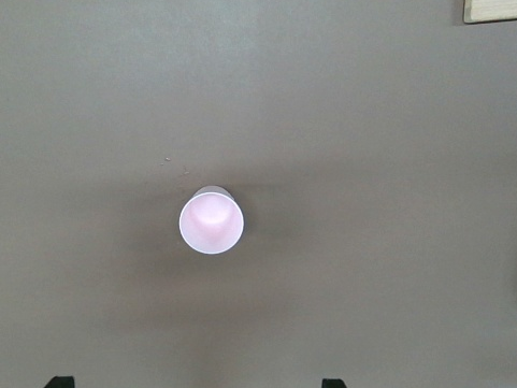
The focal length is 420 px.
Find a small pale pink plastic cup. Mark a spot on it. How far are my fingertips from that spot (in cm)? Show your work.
Where the fingertips would meet: pixel (200, 387), depth ≈ 16.4 cm
Small pale pink plastic cup: pixel (210, 223), depth ≈ 54.1 cm
Forward = object depth − fingertip depth = 54.1 − 16.4 = 37.7 cm
Right of the fingertips ≈ -1.1 cm
Down from the fingertips ≈ -7.2 cm
Straight-line distance = √(forward² + right² + down²) = √(37.7² + (-1.1)² + (-7.2)²) = 38.4 cm
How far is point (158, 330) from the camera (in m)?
0.633
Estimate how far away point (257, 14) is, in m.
0.491
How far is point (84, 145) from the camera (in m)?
0.538
